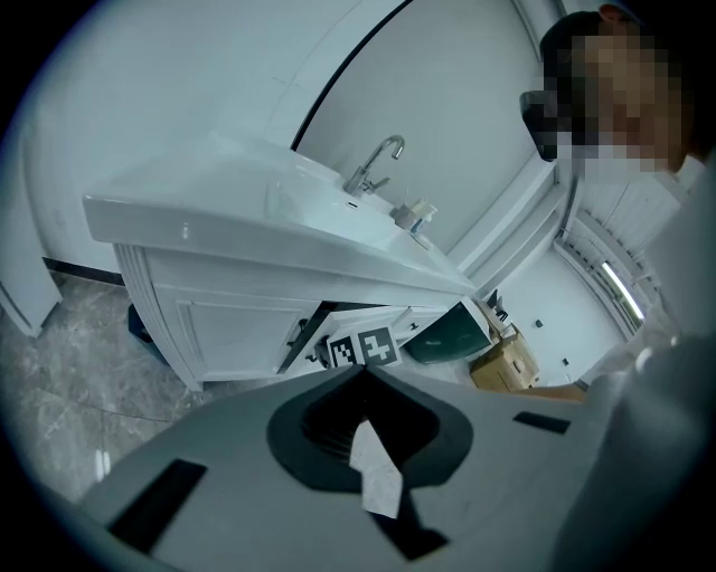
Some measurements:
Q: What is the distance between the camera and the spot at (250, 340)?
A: 33.9 cm
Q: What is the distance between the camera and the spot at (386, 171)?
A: 77.7 cm
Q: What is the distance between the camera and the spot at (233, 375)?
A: 44.0 cm
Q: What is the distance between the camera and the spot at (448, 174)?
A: 90.8 cm
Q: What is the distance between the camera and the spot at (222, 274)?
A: 19.3 cm
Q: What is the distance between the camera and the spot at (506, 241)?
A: 196.2 cm
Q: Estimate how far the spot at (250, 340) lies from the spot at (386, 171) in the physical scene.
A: 92.4 cm
